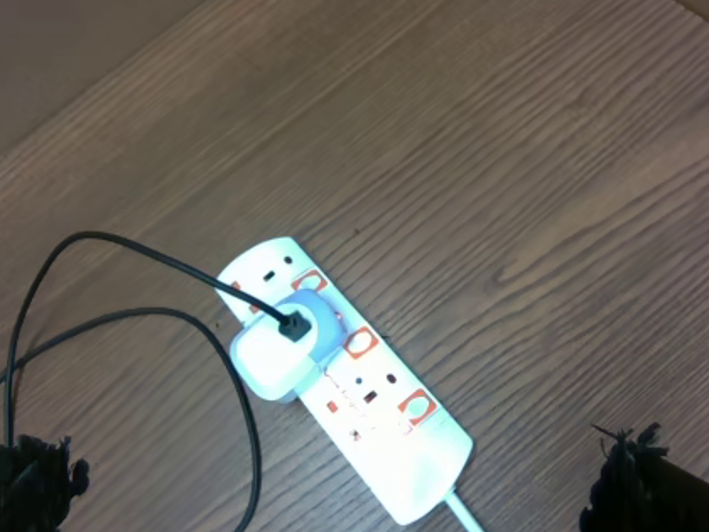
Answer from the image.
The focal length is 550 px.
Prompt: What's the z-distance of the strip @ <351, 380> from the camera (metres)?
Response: About 0.345 metres

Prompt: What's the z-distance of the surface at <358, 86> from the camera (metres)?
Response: About 0.451 metres

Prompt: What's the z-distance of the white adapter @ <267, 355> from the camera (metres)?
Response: About 0.326 metres

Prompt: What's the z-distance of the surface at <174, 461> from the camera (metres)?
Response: About 0.373 metres

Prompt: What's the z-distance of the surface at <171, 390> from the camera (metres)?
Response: About 0.390 metres

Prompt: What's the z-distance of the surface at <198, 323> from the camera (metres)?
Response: About 0.402 metres

